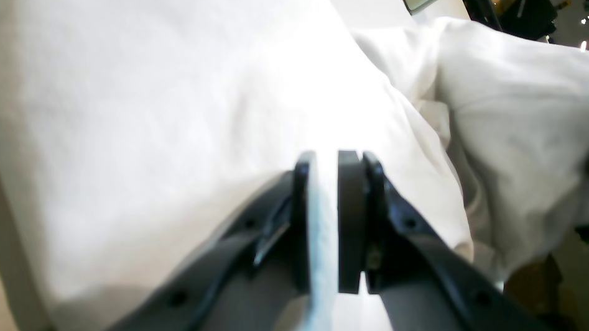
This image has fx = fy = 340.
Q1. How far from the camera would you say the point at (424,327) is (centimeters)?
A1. approximately 6.8 cm

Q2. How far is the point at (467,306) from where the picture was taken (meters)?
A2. approximately 0.055 m

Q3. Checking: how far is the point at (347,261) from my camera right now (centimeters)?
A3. approximately 10.1 cm

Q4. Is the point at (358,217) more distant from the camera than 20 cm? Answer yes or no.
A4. no

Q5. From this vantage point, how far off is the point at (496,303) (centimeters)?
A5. approximately 5.5 cm

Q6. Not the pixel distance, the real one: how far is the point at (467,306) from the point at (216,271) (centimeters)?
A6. approximately 4.8 cm

